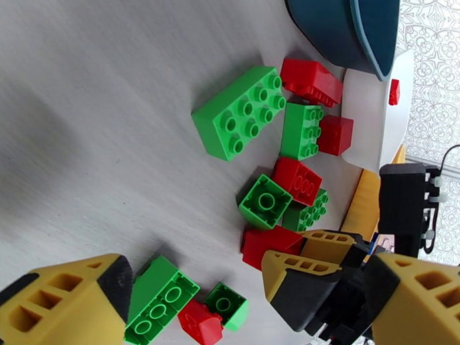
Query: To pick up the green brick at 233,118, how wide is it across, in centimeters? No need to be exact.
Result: approximately 4 cm
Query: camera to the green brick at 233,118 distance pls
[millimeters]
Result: approximately 162 mm
